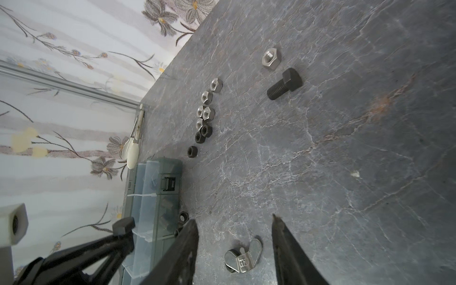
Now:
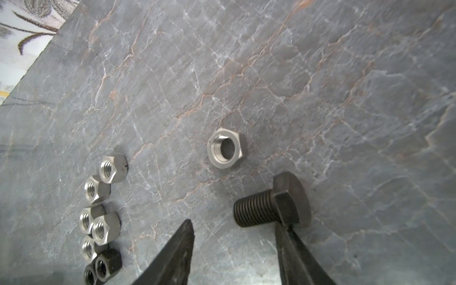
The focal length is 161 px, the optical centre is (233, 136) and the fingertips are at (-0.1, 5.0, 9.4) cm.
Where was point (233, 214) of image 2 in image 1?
[267, 93]
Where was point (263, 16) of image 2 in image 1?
out of view
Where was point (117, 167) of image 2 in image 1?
[219, 82]
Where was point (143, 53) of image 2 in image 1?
[238, 28]
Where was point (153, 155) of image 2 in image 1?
[236, 75]
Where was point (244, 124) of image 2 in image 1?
[281, 48]
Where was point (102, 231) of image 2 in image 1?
[207, 113]
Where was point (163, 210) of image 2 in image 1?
[236, 100]
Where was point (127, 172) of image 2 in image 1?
[222, 87]
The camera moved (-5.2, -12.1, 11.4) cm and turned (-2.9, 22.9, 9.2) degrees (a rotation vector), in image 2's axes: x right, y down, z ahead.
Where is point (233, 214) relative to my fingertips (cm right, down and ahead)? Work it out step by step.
In image 1: (267, 93)
Lens distortion: small, but non-square pixels can throw off triangulation
Depth by eye ≈ 10.3 cm
Right of the camera ≈ 0.0 cm
Down from the camera ≈ 4.7 cm
Offset = (right, down, depth) - fingertips = (0.0, 4.7, 10.3) - (-0.1, 5.0, 9.4) = (0.1, -0.3, 0.9) cm
If I closed now, would that point be between the fingertips? maybe
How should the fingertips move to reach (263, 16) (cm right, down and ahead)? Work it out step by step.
In image 1: out of view, so can't triangulate
Depth by eye ≈ 10.8 cm
Right of the camera ≈ 2.0 cm
Down from the camera ≈ -7.5 cm
Offset = (right, down, depth) - fingertips = (2.0, -7.5, 10.8) - (-0.1, 5.0, 9.4) = (2.1, -12.5, 1.4) cm
If I closed now, would that point be between the fingertips? no
